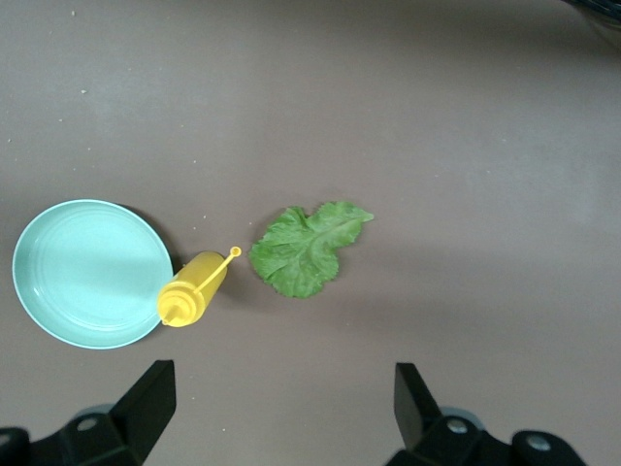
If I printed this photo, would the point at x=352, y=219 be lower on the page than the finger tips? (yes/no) no
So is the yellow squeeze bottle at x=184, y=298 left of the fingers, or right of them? left
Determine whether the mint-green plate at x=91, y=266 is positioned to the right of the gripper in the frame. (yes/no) no
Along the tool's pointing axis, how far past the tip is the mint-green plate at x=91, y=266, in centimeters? 33.2
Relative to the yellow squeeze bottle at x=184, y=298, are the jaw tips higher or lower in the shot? lower
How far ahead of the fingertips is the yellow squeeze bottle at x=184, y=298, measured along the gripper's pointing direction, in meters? 0.197
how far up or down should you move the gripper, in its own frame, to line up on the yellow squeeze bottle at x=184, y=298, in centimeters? down by 2.5
